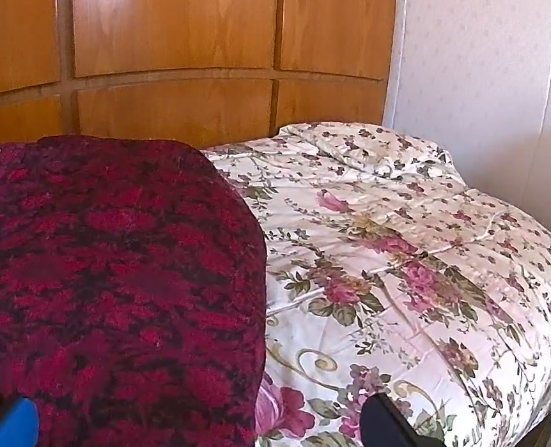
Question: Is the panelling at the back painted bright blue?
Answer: No, the panelling is a brown, orange-toned wood.

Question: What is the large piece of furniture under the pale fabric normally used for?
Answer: Sleeping or resting on

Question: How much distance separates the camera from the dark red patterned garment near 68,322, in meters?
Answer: About 0.137 m.

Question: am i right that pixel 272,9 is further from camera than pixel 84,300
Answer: Yep.

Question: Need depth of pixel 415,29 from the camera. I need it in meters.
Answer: About 0.918 m.

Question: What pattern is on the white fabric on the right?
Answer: It has pink flowers with green leaves and smaller sprigs scattered over it.

